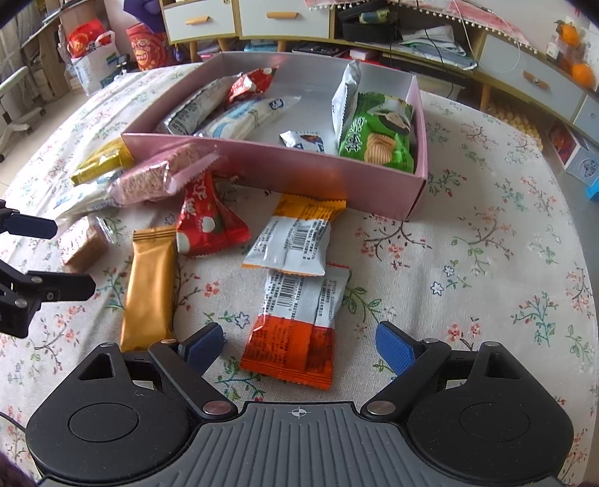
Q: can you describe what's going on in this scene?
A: a round table with a flowery cloth has a bunch of wrapped snacks on it, some inside an open pink box and others lying in front of it. a black gripper with blue tips is at the bottom, and another black gripper pokes in from the left. behind the table there are drawers and some bags on the floor.
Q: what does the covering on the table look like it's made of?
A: fabric, with a floral print
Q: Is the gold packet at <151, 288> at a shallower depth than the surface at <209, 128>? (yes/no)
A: yes
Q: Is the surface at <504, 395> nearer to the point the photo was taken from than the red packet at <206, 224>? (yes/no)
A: yes
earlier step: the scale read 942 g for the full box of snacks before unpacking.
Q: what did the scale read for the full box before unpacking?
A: the scale read 942 g.
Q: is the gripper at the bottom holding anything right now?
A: no, it doesn't seem to be holding anything
